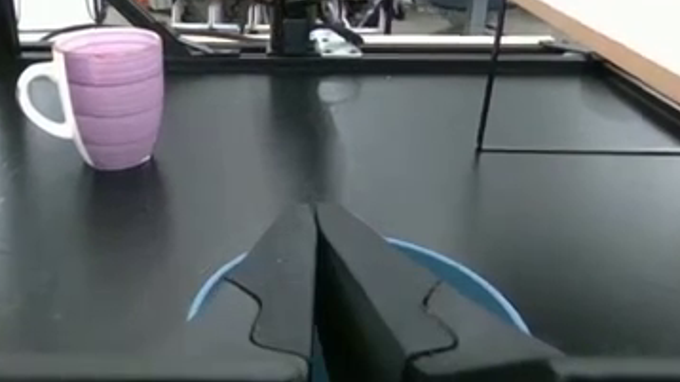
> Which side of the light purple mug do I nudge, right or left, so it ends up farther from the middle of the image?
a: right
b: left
a
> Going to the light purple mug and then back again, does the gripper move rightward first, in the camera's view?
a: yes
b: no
b
